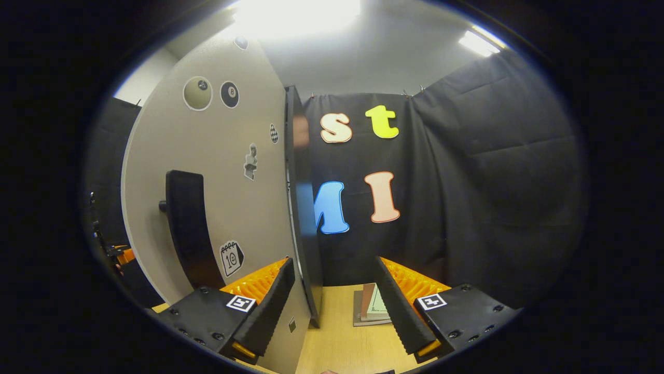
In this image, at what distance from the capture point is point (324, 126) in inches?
36.45

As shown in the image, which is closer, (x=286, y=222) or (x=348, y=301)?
(x=286, y=222)

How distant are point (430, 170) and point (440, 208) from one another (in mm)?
249

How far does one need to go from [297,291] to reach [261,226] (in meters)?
0.228

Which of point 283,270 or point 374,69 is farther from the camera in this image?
point 374,69

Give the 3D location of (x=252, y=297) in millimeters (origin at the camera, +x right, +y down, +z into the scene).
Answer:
(-49, 74, 73)

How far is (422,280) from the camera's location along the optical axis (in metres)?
0.089

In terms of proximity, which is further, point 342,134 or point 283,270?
point 342,134

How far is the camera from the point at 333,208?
858mm

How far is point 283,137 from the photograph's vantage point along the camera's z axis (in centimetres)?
37.5

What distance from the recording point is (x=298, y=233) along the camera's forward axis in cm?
36.4

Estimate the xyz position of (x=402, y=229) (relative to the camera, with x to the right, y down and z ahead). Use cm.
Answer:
(39.0, 24.3, 84.2)

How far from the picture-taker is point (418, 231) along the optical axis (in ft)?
2.668

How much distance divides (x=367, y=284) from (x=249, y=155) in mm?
785

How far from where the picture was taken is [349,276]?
828 mm

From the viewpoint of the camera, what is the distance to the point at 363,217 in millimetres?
863

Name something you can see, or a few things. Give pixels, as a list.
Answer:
- handle [189,228]

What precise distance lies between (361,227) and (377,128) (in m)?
0.672
